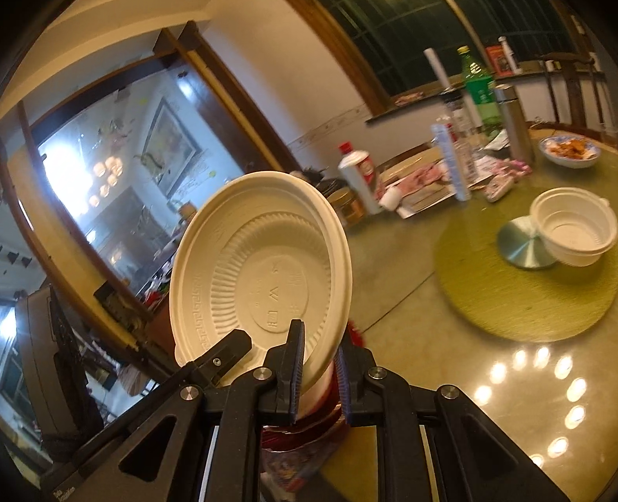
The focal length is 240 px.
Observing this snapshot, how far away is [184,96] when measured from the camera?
145.1cm

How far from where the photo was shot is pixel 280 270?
0.17 m

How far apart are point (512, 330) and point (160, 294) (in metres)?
1.34

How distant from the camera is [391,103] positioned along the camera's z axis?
141.2 cm

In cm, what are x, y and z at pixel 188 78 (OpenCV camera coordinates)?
(-92.5, -132.7, 131.6)

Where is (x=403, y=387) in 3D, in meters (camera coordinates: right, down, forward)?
(0.032, 0.046, 0.067)

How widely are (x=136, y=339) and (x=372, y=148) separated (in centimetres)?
195.0

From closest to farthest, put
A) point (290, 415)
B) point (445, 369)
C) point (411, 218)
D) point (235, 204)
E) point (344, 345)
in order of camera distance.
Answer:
point (290, 415) → point (344, 345) → point (235, 204) → point (445, 369) → point (411, 218)

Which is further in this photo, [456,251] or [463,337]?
[456,251]

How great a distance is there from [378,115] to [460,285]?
1564 mm

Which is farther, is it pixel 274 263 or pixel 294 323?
pixel 274 263

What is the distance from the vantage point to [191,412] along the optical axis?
0.186 feet

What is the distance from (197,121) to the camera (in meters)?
1.50

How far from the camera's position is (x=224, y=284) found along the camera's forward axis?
7.31 inches

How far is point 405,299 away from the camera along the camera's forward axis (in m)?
0.35

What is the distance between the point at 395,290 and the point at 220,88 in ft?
6.12

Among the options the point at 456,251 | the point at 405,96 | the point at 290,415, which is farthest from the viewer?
the point at 405,96

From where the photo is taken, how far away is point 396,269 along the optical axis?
41.7cm

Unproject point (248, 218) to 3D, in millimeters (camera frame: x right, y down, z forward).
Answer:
(-44, -24, 173)

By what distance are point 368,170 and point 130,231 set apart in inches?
50.03

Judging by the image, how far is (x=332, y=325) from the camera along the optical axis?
0.10 meters

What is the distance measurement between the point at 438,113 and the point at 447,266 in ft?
4.80

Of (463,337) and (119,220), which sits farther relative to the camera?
(119,220)
